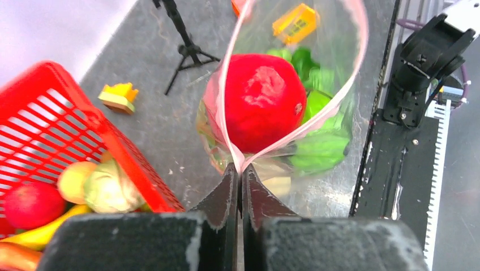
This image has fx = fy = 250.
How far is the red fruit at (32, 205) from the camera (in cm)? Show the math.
Real size ≈ 7.3 cm
Edge pixels: (22, 185), (42, 224)
Apparent size = √((42 − 22)² + (224 − 185)²) = 44 px
Depth = focal length × real size / apparent size = 250 × 7.3 / 44 = 41.5 cm
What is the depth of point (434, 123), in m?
0.47
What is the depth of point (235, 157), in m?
0.14
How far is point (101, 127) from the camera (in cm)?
28.5
